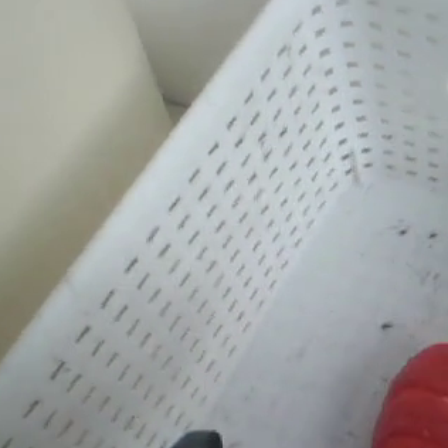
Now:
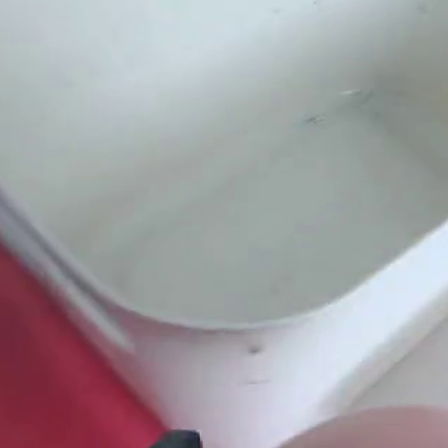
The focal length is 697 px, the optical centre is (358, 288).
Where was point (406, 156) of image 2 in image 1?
hidden
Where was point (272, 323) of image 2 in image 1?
out of view
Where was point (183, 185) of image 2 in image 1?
out of view
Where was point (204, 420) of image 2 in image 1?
out of view
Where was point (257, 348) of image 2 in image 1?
out of view
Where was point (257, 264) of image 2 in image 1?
out of view
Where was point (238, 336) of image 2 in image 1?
out of view
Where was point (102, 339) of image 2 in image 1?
out of view
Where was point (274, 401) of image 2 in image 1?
out of view
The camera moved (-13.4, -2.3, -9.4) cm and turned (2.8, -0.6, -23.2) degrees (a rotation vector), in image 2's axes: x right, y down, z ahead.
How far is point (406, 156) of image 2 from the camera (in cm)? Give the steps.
Same point in image 1: hidden, so can't triangulate
Depth by eye ≈ 39.9 cm
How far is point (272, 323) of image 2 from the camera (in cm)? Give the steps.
Same point in image 1: out of view, so can't triangulate
Depth by eye ≈ 17.8 cm
